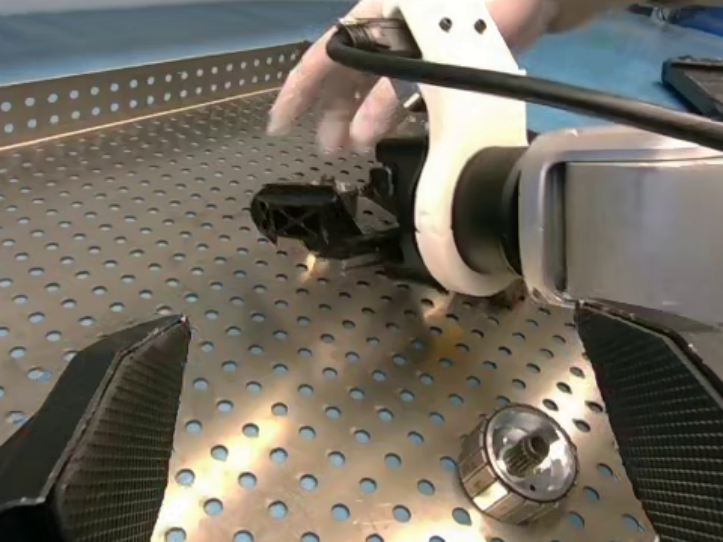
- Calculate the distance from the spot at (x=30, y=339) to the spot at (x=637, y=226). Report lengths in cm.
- 22.4 cm
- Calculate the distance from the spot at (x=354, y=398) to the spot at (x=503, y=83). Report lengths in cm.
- 14.3 cm
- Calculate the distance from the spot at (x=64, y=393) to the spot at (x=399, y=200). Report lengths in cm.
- 16.7 cm
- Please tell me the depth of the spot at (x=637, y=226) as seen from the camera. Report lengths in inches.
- 6.4 in
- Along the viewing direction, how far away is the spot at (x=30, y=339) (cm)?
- 23.4 cm
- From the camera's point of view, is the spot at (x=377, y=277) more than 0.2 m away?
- Yes
